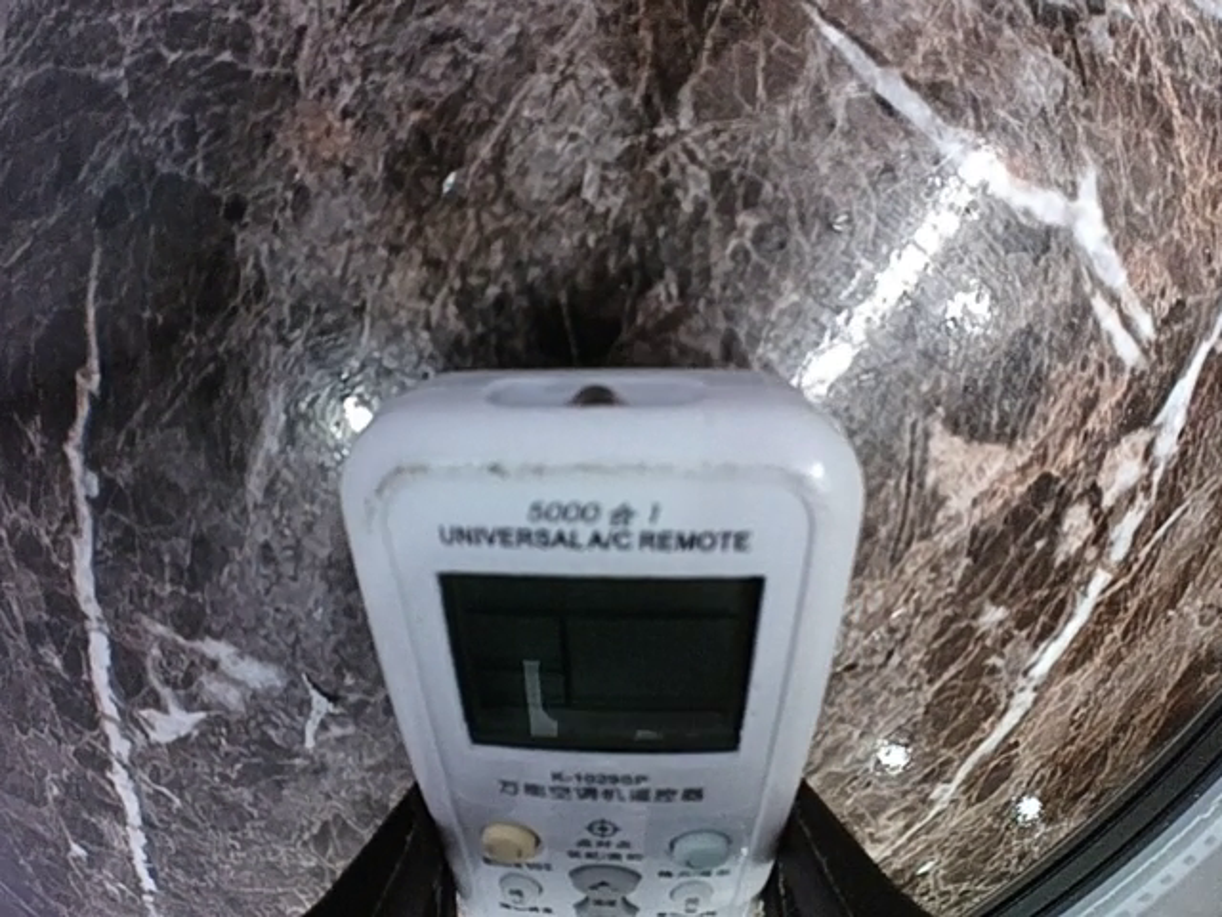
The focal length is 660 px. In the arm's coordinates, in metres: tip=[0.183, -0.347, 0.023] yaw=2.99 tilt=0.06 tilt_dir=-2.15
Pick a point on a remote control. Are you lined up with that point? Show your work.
Remote control: at (602, 652)
Spot straight below the gripper: (610, 808)
Gap right in the image ≈ -0.002 m
Gap up in the image ≈ 0.043 m
Image right, in the arm's axes = (cos(yaw), sin(yaw)) = (cos(2.99), sin(2.99)) = (-0.989, 0.151)
Image up, in the arm's axes = (-sin(yaw), cos(yaw)) = (-0.151, -0.989)
Move = gap right * image right + gap up * image up = -0.002 * (-0.989, 0.151) + 0.043 * (-0.151, -0.989) = (-0.005, -0.043) m
New position = tip + move = (0.183, -0.347) + (-0.005, -0.043) = (0.178, -0.390) m
Distance to move = sqrt((-0.005)^2 + (-0.043)^2) = 0.043 m
Lined up (within 0.02 m)? 0.043 >= 0.02, so no
